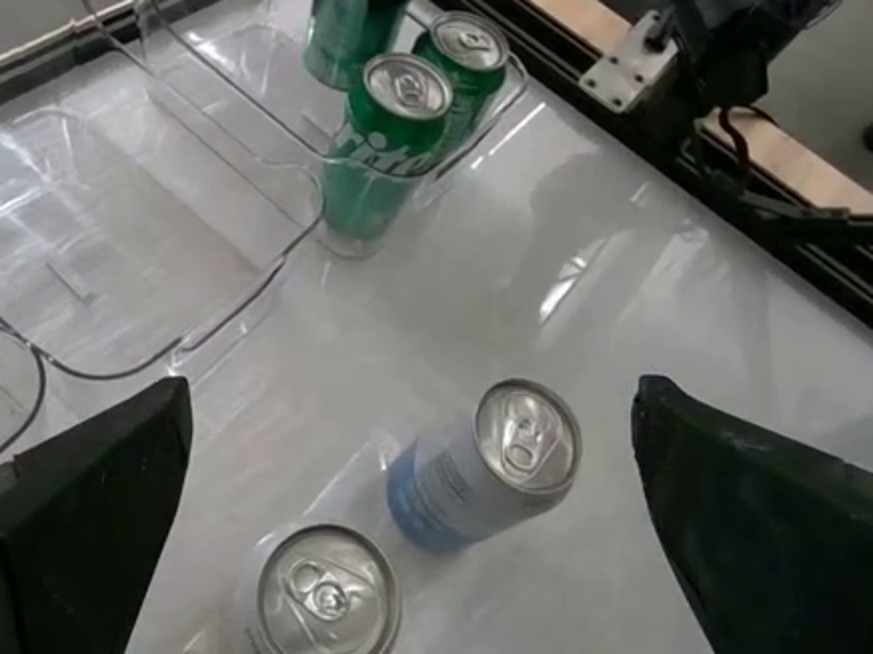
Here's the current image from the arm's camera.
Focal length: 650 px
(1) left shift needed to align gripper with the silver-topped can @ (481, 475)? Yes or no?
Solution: no
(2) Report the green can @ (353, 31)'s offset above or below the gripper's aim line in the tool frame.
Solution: up by 7.7 centimeters
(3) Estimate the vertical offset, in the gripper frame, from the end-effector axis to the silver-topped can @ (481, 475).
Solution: down by 11.5 centimeters
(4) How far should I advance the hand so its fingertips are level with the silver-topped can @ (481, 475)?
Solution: ~14.6 centimeters
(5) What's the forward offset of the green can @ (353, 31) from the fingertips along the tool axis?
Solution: ~36.4 centimeters
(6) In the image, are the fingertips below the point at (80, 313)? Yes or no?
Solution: yes
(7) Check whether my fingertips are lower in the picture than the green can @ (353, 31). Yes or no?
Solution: yes
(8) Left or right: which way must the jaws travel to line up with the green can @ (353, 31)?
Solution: left
